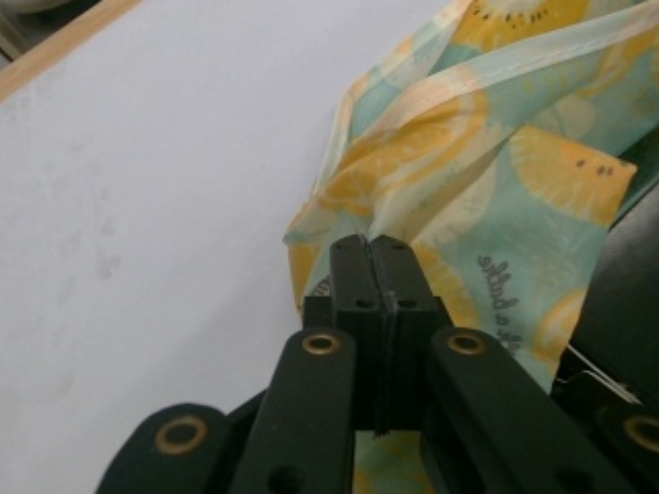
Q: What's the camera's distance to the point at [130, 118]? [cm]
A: About 25.4 cm.
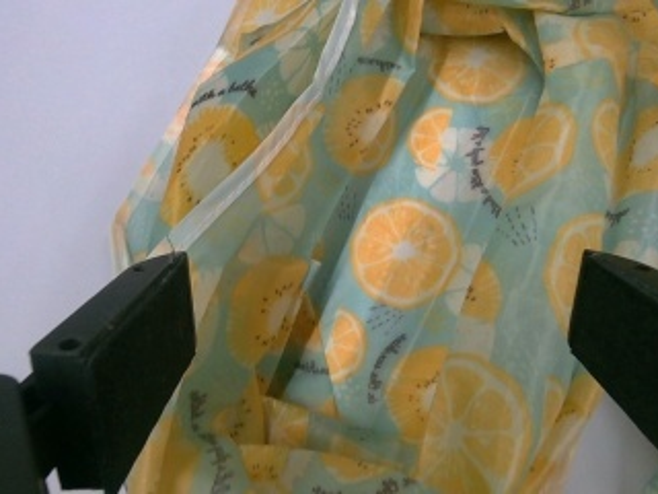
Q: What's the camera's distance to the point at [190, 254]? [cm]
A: About 14.2 cm.
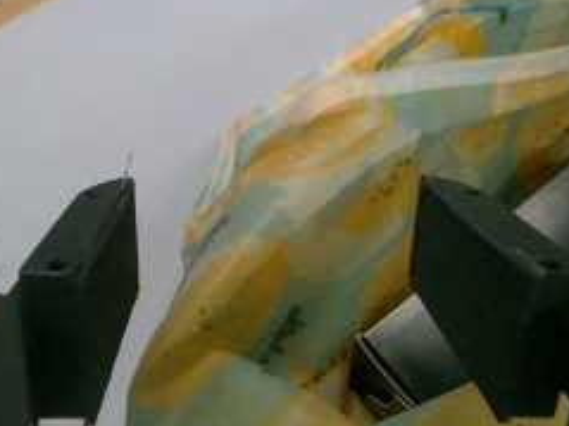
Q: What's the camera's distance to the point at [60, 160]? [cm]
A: About 33.9 cm.
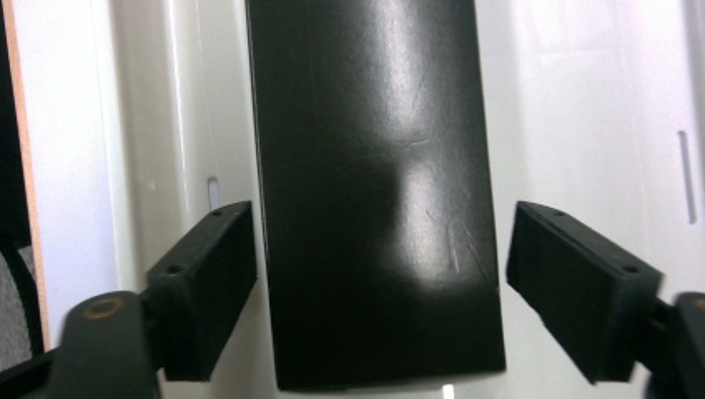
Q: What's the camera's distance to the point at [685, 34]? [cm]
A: About 13.5 cm.
